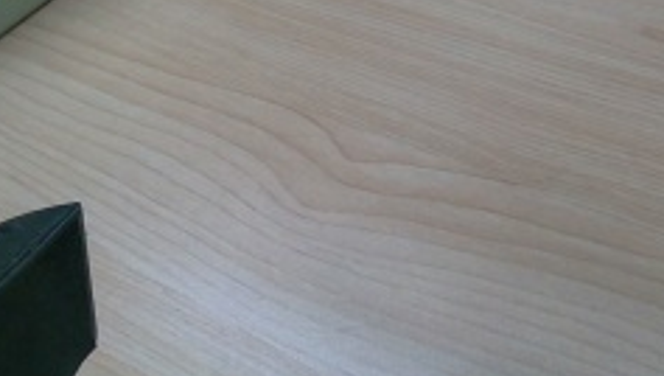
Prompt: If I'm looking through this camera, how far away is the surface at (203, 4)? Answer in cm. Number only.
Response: 30.0

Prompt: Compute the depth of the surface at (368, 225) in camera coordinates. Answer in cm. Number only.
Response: 20.2

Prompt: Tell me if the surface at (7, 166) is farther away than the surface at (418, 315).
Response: Yes

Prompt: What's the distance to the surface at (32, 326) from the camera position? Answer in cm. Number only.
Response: 7.6

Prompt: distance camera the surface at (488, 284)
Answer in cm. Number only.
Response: 18.2

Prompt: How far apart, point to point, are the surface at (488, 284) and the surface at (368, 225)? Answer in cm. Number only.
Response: 4.3

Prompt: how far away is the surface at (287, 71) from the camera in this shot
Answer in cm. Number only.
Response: 25.7

